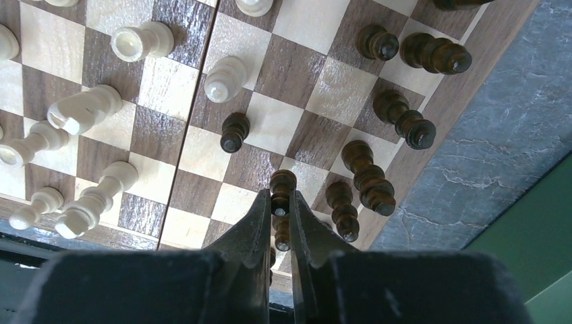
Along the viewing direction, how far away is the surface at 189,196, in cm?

About 18.8 cm.

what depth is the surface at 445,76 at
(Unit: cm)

About 15.4 cm.

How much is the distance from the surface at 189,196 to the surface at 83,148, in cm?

About 6.8 cm.

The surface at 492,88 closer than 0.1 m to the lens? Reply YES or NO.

NO.

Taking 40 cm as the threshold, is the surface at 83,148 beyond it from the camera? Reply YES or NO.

NO.

